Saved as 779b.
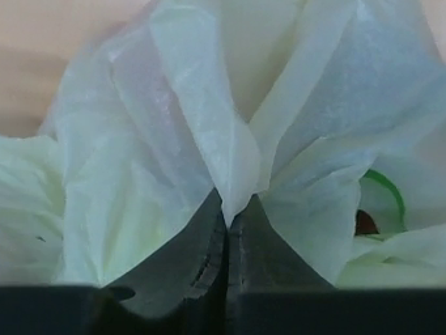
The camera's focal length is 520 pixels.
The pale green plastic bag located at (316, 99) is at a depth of 22.6 cm.
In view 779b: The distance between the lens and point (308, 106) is 22.4 cm.
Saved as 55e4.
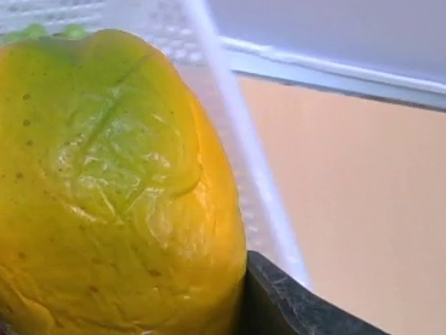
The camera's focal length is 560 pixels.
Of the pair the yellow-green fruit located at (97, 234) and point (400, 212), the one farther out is point (400, 212).
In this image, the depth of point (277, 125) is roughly 55.2 cm.
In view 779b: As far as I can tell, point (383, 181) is 23.8 cm from the camera.
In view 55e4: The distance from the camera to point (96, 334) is 10.3 cm.
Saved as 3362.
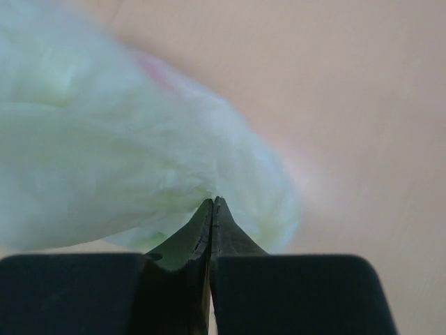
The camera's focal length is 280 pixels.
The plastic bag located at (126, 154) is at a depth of 26.5 cm.
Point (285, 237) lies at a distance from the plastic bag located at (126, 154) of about 17.9 cm.
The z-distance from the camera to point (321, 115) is 28.6 cm.
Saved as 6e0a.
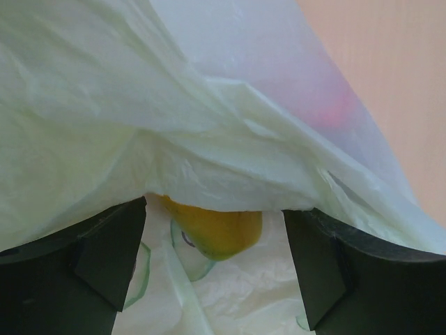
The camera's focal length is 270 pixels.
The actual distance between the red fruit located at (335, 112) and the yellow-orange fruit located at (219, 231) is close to 12.1 cm.
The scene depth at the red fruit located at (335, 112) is 19.9 cm.
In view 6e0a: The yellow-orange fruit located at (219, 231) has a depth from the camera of 16.5 cm.
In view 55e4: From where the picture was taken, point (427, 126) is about 63.6 cm away.
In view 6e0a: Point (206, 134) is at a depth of 15.7 cm.
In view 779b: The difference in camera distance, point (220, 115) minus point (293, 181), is -4.8 cm.
